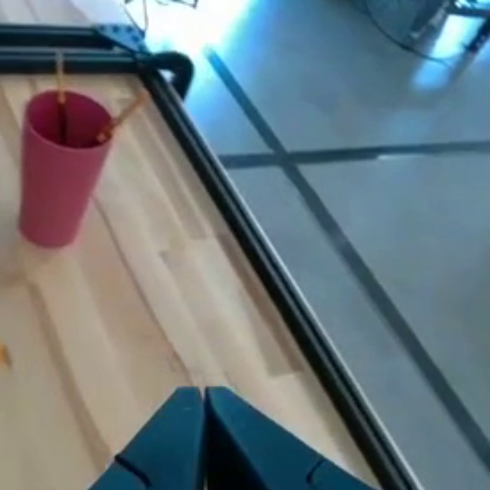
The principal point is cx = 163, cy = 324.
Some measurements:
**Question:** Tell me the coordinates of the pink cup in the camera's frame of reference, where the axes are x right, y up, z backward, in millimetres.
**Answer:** -80, 121, -474

